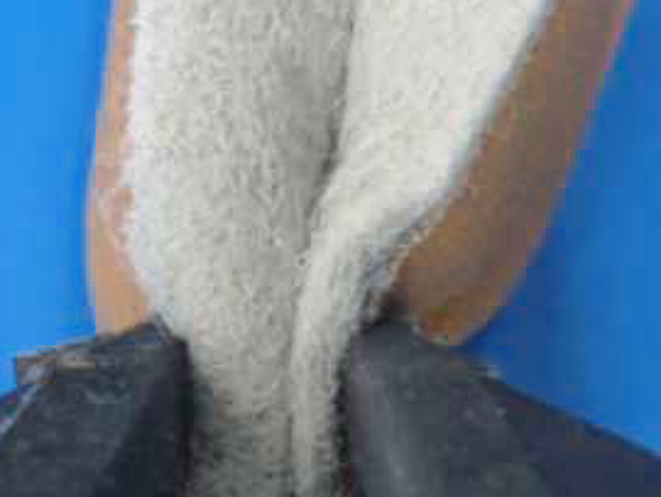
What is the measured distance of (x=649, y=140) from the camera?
0.171 m

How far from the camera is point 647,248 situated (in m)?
0.170

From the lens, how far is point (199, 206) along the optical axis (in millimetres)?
143

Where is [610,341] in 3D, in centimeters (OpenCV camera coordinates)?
(2.9, 1.0, 16.8)

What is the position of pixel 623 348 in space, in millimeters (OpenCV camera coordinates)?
(31, 11, 168)

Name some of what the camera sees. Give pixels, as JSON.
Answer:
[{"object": "sponge", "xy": [339, 145]}]

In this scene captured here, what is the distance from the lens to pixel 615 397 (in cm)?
16.7

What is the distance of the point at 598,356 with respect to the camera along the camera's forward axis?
0.550 ft

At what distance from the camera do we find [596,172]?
0.170 m

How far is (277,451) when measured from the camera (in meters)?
0.145

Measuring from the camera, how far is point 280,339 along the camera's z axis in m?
0.143
